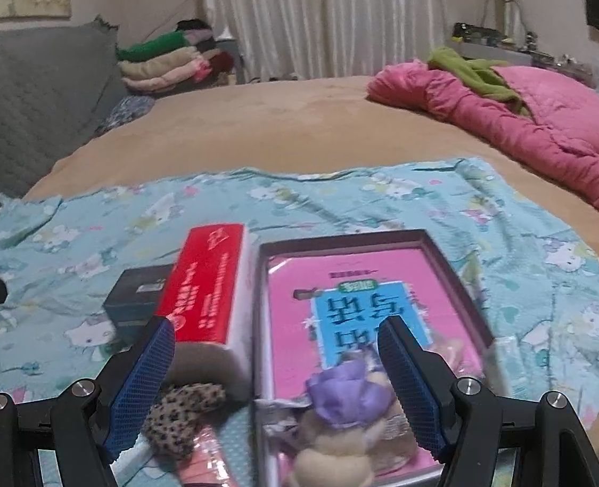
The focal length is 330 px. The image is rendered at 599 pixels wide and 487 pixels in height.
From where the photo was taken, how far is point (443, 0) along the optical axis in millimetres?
2309

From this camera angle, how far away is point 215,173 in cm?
67.7

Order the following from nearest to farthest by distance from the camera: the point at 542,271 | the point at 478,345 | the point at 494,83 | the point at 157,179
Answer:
the point at 478,345 → the point at 542,271 → the point at 157,179 → the point at 494,83

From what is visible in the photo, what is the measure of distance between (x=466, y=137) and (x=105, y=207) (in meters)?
0.937

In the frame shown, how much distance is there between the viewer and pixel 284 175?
25.71 inches

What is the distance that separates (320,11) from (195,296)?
289.0 cm

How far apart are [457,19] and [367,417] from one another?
357.8 cm

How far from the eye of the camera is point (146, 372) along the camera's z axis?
8.9cm

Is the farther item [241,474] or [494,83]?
[494,83]

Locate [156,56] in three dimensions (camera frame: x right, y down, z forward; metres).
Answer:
(-0.839, -1.118, 1.600)

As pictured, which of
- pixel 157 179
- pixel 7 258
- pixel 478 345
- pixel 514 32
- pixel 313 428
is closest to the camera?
pixel 313 428

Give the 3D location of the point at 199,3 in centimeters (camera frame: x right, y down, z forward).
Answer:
(-81.5, -201.7, 214.1)

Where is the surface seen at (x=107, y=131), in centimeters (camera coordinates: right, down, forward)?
(-81.8, -47.7, 118.1)

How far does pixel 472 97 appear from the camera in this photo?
32.97 inches

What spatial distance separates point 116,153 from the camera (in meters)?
0.881

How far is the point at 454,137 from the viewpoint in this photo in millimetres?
816

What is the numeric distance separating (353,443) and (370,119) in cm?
95.1

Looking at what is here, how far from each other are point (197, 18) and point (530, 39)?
2846mm

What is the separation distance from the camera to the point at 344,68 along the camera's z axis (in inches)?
104.11

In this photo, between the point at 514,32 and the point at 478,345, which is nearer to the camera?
the point at 478,345

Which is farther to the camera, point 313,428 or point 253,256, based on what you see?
point 253,256

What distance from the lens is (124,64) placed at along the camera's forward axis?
1.552 metres

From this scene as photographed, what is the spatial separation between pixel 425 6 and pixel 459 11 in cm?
40.9
